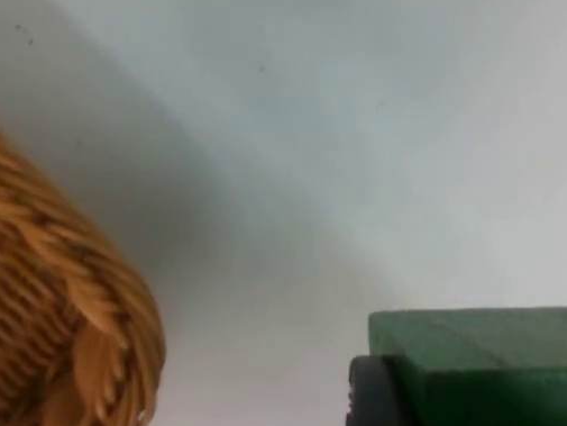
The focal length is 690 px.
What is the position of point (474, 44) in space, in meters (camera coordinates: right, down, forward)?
(0.070, -0.062, 0.255)

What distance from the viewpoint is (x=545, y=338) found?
0.373 feet

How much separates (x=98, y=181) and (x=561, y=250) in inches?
6.81

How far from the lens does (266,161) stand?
0.257 m

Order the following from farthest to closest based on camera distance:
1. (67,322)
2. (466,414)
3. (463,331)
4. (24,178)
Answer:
(67,322) → (24,178) → (463,331) → (466,414)

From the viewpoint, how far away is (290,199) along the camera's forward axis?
10.12 inches

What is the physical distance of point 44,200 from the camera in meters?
0.193

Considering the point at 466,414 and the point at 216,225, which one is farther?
the point at 216,225

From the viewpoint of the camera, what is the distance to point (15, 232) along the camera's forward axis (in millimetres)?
246

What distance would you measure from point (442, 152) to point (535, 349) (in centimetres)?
15.6

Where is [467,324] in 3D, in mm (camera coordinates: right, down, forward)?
(34, 21, 129)

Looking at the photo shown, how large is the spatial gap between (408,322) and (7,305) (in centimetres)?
16.7

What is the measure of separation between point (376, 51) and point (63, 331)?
15.2cm

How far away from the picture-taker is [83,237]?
0.191m

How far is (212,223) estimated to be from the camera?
0.258 metres

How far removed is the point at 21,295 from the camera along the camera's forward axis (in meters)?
0.246
